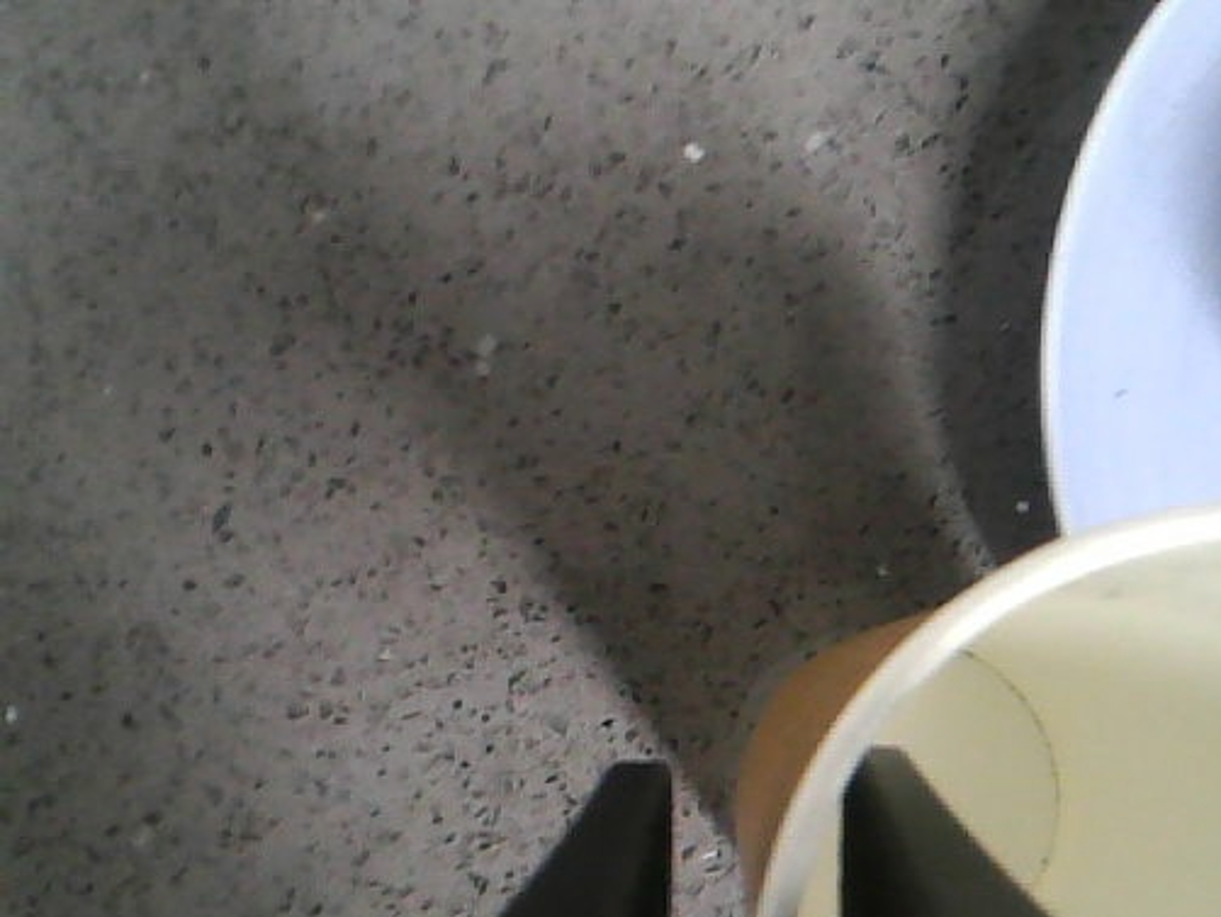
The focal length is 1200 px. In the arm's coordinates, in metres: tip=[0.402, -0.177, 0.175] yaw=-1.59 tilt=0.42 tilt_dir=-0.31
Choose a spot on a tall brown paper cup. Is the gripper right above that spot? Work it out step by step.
Tall brown paper cup: pixel (1168, 830)
Spot straight below the gripper: (756, 837)
Error right in the image: about 0.067 m
Error up in the image: about -0.010 m
Image right, in the arm's axes = (cos(yaw), sin(yaw)) = (cos(-1.59), sin(-1.59)) = (-0.019, -1.000)
Image up, in the arm's axes = (-sin(yaw), cos(yaw)) = (1.000, -0.019)
Move = error right * image right + error up * image up = 0.067 * (-0.019, -1.000) + (-0.010) * (1.000, -0.019) = (-0.011, -0.067) m
Target = tip + move = (0.402, -0.177) + (-0.011, -0.067) = (0.391, -0.244) m
Distance to move = sqrt((-0.011)^2 + (-0.067)^2) = 0.068 m
Lined up (within 0.02 m)? 0.068 >= 0.02, so no
